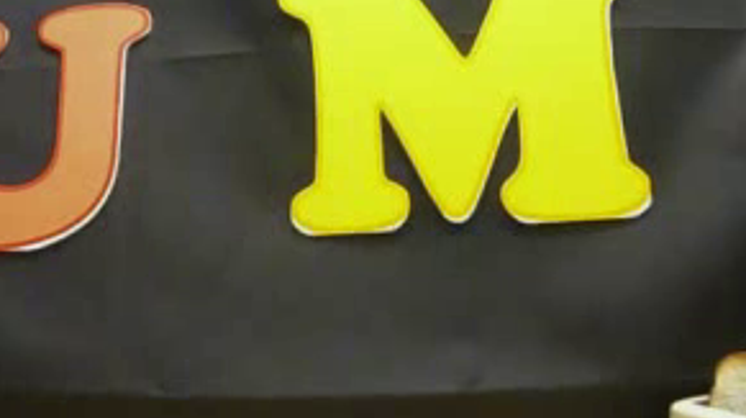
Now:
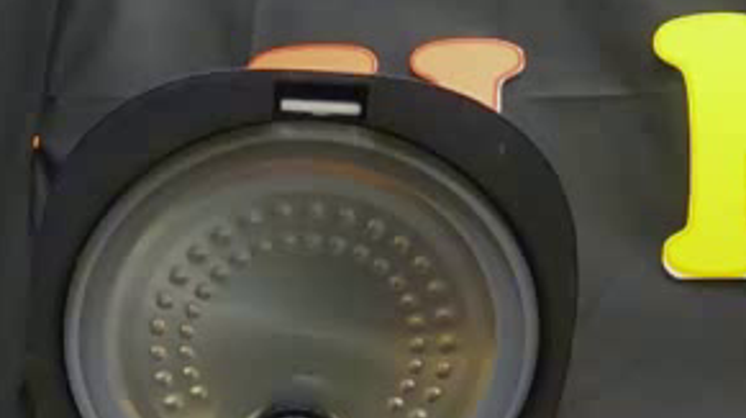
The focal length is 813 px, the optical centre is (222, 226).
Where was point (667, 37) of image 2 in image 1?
out of view
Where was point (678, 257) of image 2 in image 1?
[306, 214]
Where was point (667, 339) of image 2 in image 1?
[301, 299]
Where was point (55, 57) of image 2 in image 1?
out of view
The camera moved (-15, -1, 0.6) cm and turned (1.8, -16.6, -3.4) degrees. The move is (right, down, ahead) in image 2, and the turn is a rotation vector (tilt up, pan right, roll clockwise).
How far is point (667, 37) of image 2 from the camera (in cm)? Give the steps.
In image 1: out of view, so can't triangulate
Depth by eye: about 71.7 cm
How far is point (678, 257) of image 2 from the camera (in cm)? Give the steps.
In image 1: (306, 214)
Lens distortion: too large to triangulate
Depth by eye: about 69.1 cm
